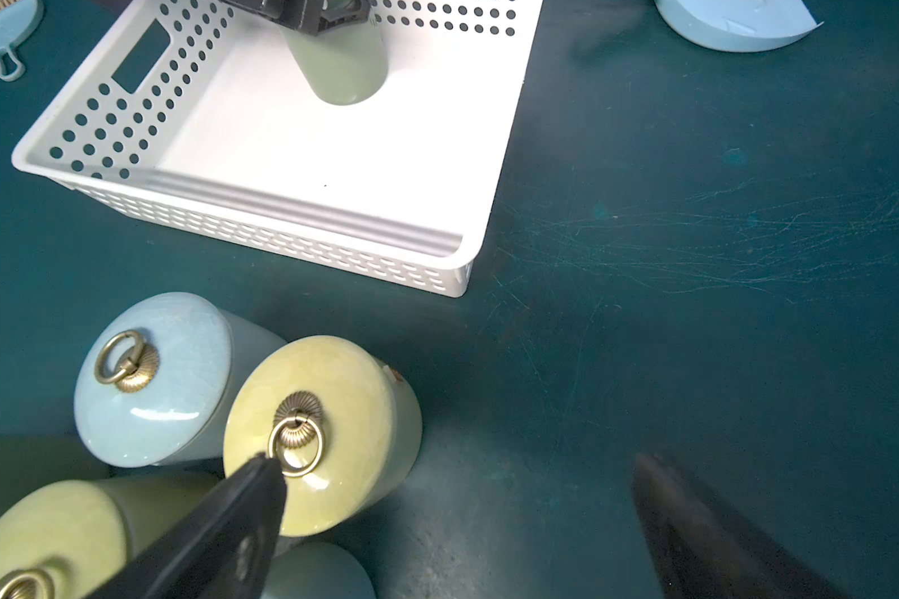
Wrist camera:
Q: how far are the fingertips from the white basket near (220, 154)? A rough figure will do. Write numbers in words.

thirty-seven centimetres

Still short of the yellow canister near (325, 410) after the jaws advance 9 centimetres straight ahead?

no

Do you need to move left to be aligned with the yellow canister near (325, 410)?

yes

